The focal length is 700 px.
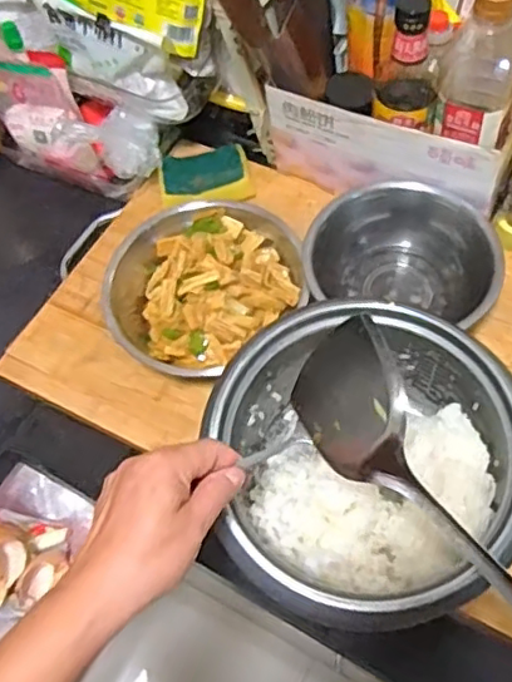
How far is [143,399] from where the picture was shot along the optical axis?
2.154 ft

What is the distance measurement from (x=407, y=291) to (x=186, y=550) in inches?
14.62

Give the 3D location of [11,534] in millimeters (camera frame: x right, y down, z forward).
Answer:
(-219, 172, 668)

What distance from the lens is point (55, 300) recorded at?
71.3 centimetres

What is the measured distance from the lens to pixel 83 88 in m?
0.747

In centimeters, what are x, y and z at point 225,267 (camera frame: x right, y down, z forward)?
(-2.8, -6.8, 64.4)

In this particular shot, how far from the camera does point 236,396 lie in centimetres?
53.9

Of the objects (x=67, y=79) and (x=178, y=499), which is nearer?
(x=178, y=499)

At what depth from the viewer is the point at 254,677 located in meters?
1.221

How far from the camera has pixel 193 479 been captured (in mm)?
437

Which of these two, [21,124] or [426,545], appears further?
[21,124]

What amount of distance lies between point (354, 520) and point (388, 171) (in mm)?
334

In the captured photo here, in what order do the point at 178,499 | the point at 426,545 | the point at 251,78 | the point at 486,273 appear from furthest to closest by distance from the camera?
the point at 251,78, the point at 486,273, the point at 426,545, the point at 178,499

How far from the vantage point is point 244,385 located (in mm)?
543

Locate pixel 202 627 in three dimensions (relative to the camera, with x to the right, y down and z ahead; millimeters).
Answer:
(-87, 475, 1243)

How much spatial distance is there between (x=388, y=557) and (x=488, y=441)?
0.116 m

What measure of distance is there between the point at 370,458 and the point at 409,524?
0.145 meters

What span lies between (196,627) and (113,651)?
0.136 meters

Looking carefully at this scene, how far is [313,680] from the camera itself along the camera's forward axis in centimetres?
121.5

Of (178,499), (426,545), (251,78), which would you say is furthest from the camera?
(251,78)

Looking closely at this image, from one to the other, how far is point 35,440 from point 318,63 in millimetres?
471

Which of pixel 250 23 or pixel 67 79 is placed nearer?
pixel 250 23

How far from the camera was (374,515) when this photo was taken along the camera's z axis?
0.554 metres
